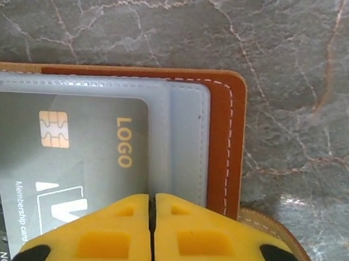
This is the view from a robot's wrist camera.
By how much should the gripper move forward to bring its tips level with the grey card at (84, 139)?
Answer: 6 mm
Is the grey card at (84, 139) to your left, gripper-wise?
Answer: yes
